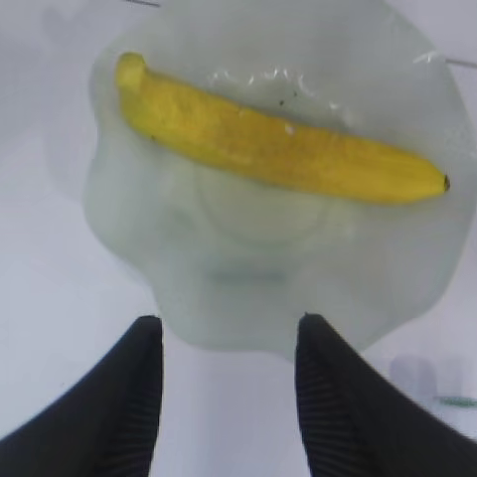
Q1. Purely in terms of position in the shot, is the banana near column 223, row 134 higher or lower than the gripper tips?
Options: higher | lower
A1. higher

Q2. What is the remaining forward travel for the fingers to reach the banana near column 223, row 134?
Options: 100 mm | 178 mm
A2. 178 mm

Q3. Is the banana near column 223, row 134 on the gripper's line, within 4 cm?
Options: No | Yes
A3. Yes

